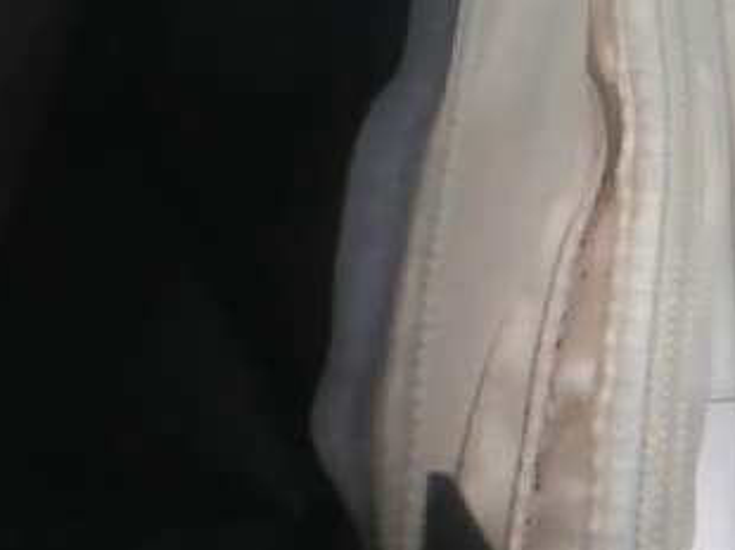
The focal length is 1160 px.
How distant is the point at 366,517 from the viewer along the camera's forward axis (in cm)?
10.4

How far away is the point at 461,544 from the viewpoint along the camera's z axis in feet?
0.324

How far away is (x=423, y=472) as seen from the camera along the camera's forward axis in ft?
0.362

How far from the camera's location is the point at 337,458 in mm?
110

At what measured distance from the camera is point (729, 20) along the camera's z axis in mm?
276

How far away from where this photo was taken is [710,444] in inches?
10.49

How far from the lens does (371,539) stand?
0.330ft
